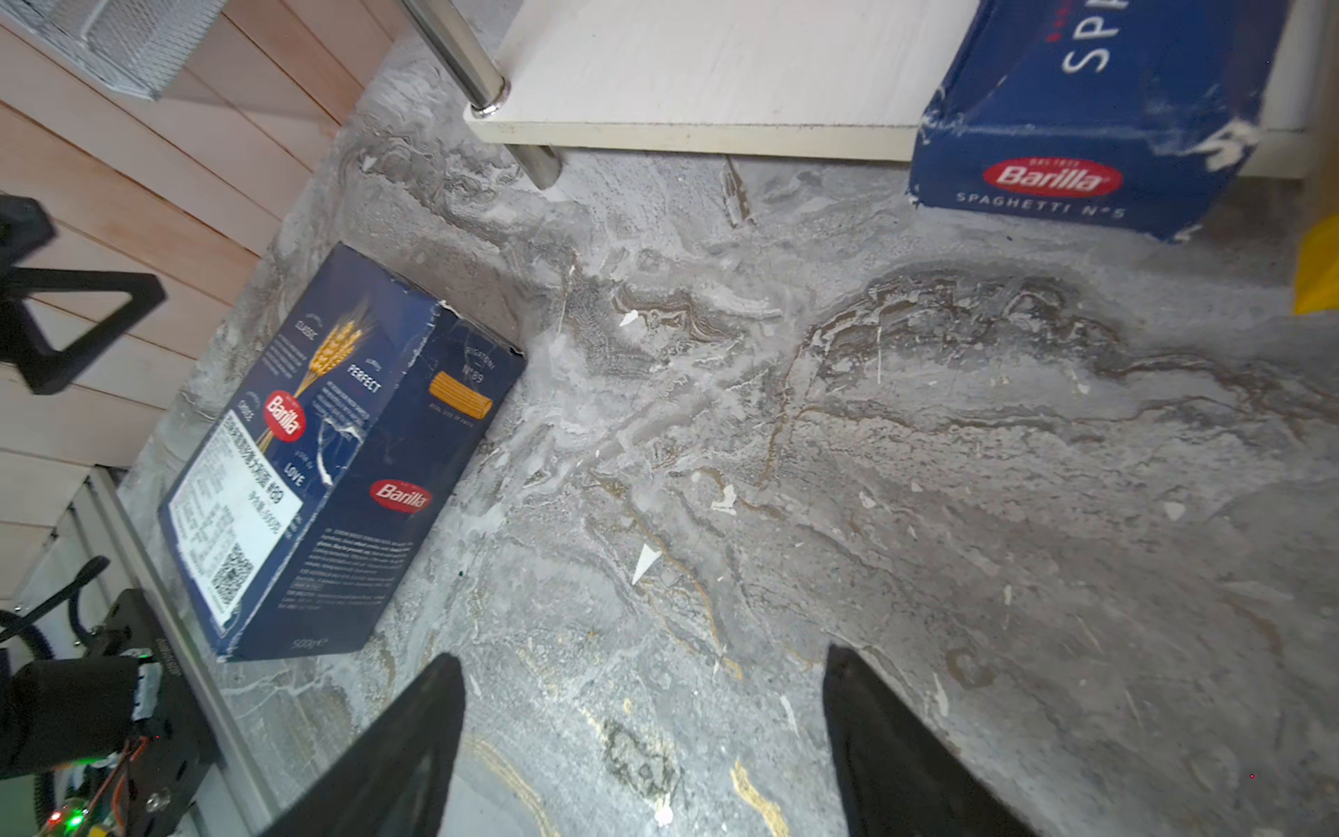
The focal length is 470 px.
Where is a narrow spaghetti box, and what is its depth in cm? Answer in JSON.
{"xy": [309, 492], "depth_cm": 23.4}
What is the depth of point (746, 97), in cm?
21.1
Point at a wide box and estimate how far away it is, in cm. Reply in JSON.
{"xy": [1095, 109], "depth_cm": 11.4}
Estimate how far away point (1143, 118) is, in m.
0.109
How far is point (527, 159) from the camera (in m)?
0.331
